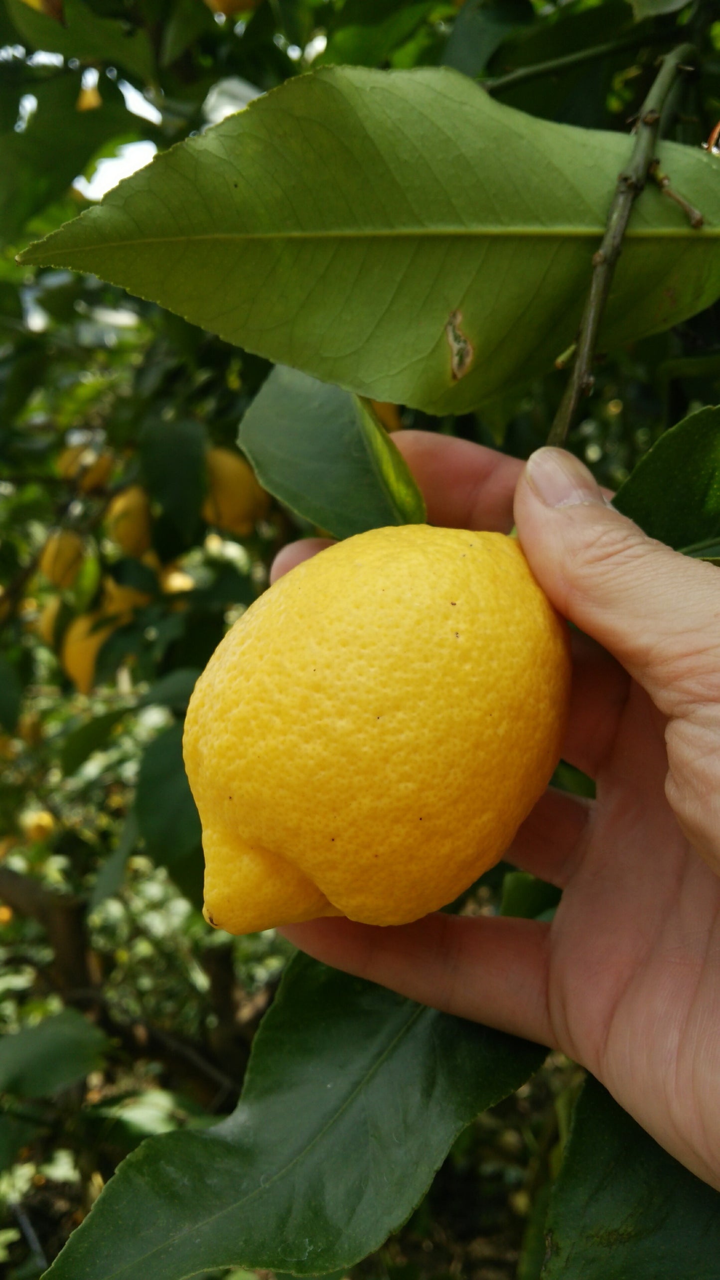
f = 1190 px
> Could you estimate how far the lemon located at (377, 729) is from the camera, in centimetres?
about 19.8cm
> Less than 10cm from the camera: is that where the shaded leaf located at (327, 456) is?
no
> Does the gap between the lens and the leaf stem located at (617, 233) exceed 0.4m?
no
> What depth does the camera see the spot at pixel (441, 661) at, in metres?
about 0.201m
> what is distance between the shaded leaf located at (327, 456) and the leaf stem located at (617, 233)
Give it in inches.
about 3.1in
